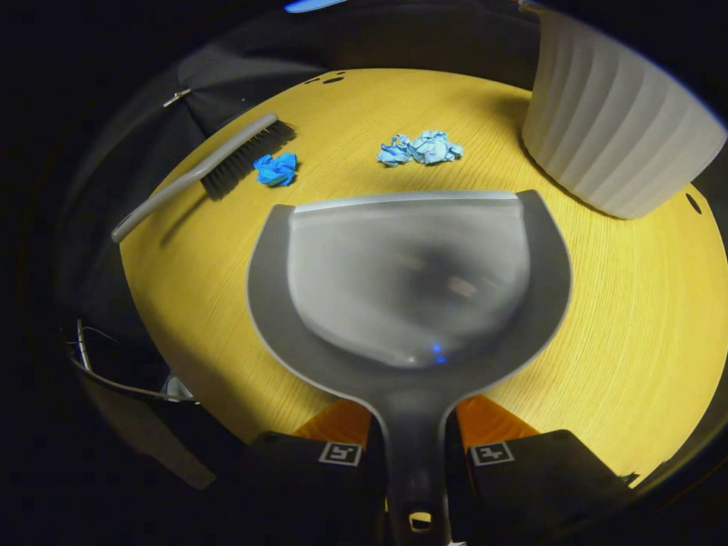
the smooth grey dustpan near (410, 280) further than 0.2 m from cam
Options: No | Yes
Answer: No
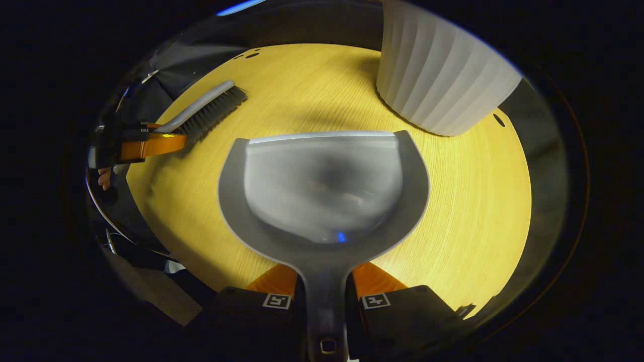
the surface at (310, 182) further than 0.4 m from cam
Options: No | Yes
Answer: No
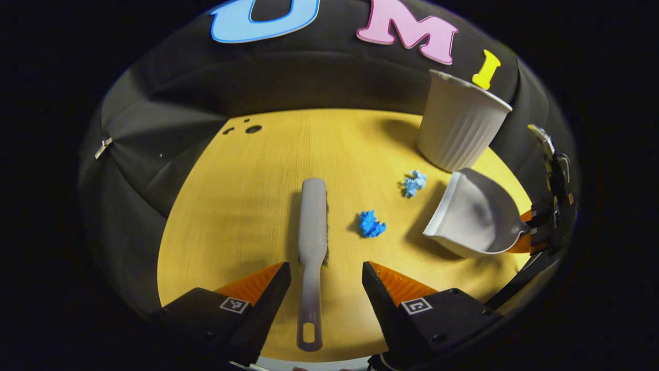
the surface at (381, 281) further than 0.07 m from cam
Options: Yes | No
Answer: Yes
